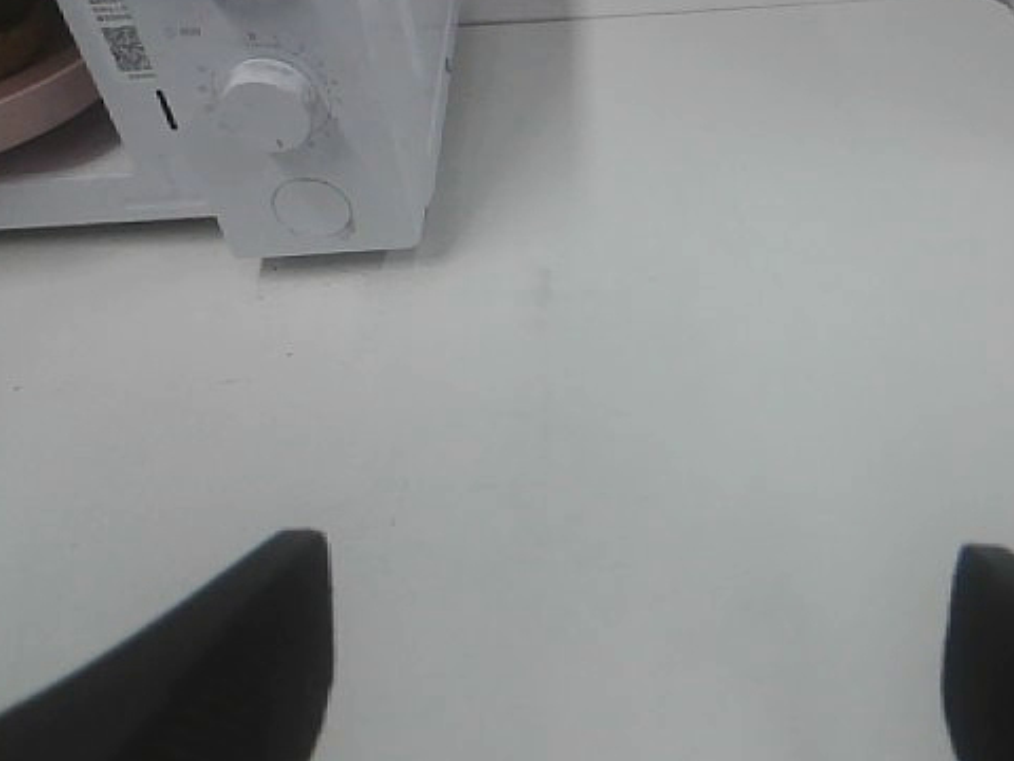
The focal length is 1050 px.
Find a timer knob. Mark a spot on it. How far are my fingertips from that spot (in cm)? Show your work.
Where the fingertips would meet: pixel (651, 610), depth ≈ 12.0 cm
Timer knob: pixel (271, 104), depth ≈ 43.6 cm
Forward = object depth − fingertip depth = 43.6 − 12.0 = 31.6 cm
Right of the fingertips ≈ -15.5 cm
Down from the fingertips ≈ -12.6 cm
Straight-line distance = √(forward² + right² + down²) = √(31.6² + (-15.5)² + (-12.6)²) = 37.4 cm
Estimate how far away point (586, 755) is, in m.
0.36
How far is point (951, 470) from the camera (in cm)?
43.4
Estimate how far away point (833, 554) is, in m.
0.41
